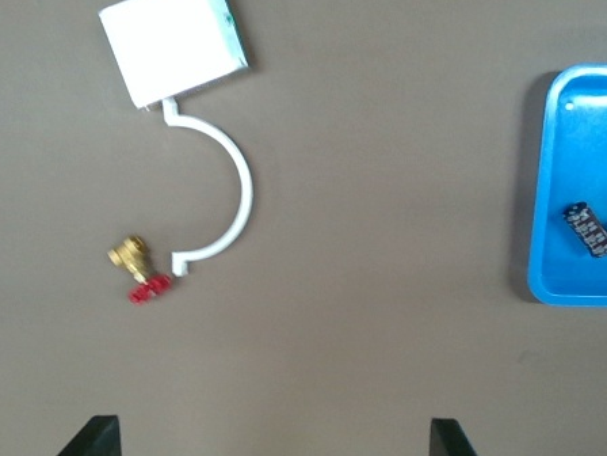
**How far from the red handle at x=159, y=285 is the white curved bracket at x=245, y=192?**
Roughly 14.9 cm

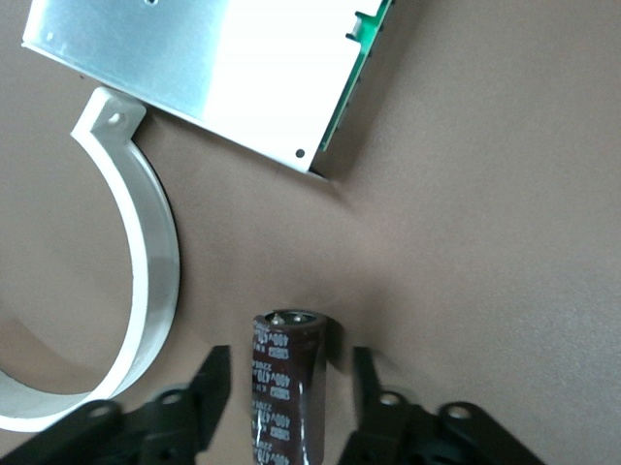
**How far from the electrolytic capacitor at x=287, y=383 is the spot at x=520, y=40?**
Roughly 15.6 cm

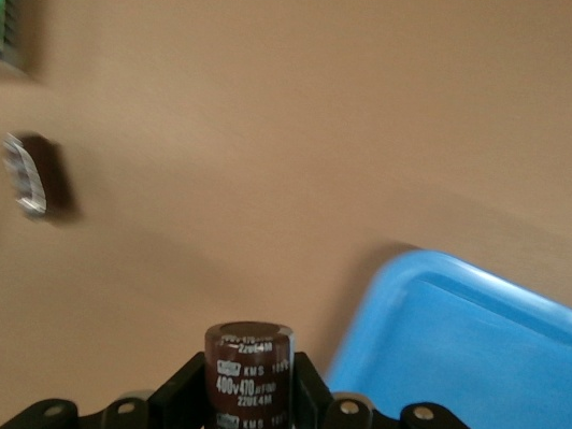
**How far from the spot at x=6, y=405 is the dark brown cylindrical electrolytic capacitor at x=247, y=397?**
Roughly 32.5 cm

